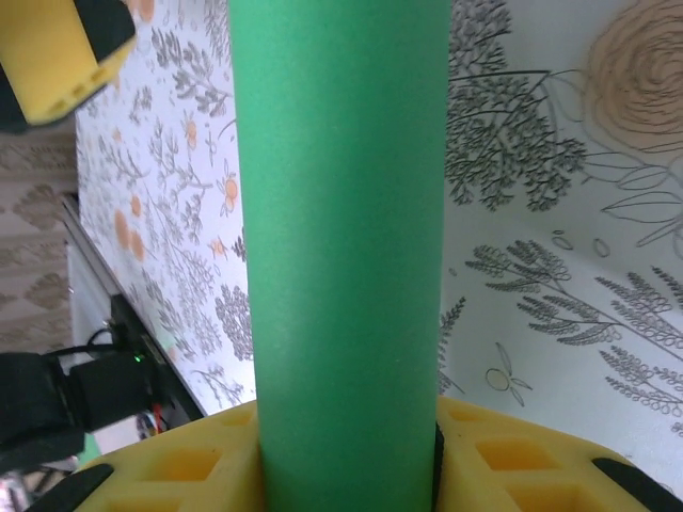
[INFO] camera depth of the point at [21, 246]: 57 centimetres.
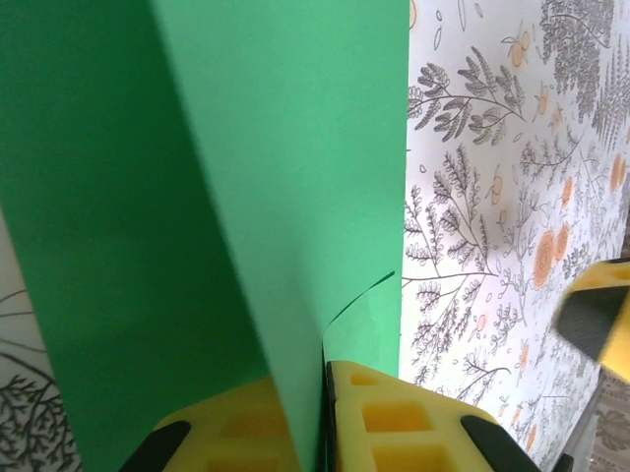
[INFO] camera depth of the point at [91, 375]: 7 centimetres.
